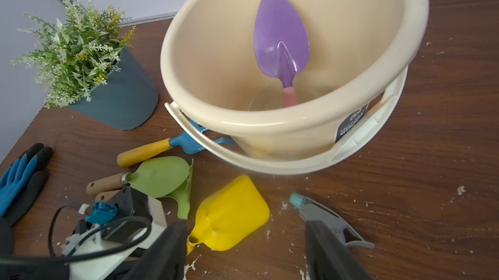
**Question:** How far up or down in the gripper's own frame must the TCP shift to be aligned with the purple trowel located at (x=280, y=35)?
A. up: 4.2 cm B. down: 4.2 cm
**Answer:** A. up: 4.2 cm

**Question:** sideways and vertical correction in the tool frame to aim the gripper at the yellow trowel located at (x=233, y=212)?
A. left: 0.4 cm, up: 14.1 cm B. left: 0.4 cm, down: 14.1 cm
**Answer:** B. left: 0.4 cm, down: 14.1 cm

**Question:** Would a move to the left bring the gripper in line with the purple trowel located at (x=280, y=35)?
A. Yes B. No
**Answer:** B. No

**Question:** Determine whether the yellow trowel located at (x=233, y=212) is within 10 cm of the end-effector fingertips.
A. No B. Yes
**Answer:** A. No

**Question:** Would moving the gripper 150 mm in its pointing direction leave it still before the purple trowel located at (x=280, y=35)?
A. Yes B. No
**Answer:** A. Yes

